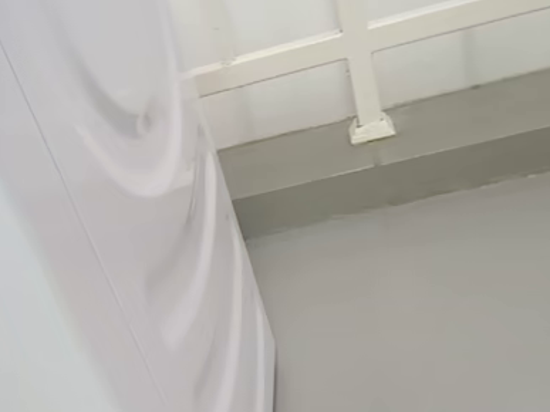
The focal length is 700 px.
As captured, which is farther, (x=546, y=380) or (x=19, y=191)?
(x=546, y=380)

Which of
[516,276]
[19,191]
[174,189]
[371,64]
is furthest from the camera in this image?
[371,64]

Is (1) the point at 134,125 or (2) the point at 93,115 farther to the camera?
(1) the point at 134,125

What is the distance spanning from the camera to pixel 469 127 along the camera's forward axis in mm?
1191

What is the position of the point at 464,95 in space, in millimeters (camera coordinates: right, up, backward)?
(333, 188, -1331)

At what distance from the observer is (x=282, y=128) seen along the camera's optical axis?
53.37 inches

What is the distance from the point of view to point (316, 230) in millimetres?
1169

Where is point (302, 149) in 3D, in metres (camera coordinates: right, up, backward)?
(0.045, 0.094, -1.299)

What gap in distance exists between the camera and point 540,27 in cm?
131.4

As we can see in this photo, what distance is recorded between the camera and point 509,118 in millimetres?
1179

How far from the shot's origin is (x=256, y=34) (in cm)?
126.9

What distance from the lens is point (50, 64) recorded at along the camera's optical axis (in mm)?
380

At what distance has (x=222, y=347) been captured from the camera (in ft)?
1.937

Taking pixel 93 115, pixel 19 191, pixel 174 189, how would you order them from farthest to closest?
pixel 174 189
pixel 93 115
pixel 19 191

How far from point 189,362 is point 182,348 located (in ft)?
0.045

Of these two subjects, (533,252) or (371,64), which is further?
(371,64)

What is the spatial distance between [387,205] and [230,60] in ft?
1.204

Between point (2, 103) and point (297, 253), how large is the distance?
2.667ft

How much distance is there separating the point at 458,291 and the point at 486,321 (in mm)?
78

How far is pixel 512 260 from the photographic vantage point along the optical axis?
3.072 ft

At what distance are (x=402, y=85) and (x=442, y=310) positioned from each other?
0.591 m

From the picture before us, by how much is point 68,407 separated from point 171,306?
135mm

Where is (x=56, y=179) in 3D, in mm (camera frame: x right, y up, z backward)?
(-107, 12, -351)
